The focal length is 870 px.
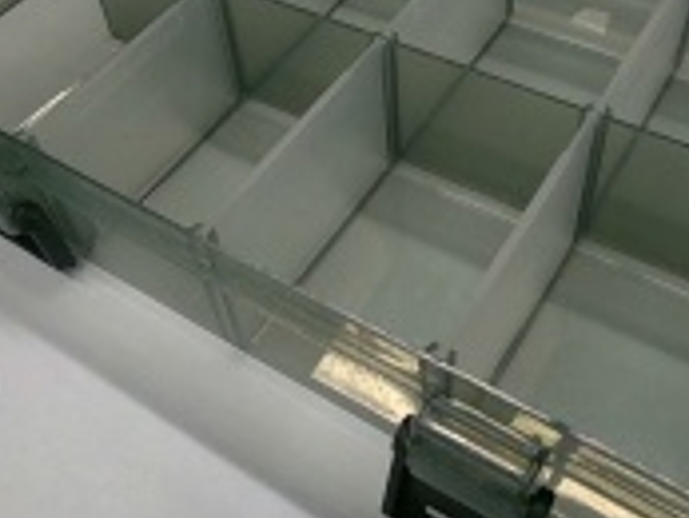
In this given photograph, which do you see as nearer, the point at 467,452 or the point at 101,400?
the point at 467,452

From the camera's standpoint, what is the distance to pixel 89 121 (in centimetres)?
19.1

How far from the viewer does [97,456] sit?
17.9 cm

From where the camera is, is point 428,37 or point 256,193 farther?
point 428,37

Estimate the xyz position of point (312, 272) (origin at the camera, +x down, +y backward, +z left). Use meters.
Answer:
(0.003, -0.199, 0.007)

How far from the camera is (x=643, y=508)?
12.9 centimetres

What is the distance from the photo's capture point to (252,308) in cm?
16.9

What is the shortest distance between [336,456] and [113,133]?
0.290ft

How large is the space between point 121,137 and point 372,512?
0.101 meters

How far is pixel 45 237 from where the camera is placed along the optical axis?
0.192 meters

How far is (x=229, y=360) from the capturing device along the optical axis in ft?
0.620

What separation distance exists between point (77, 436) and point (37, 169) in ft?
0.183

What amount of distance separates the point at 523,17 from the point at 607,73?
30 mm

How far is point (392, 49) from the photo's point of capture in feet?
0.606

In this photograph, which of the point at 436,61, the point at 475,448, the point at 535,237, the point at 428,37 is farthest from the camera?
the point at 428,37

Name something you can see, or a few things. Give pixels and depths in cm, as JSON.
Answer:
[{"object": "tray", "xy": [424, 181], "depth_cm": 21.1}]

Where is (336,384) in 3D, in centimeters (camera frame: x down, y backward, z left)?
(2.4, -17.3, 0.2)

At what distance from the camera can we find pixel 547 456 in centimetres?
13.4
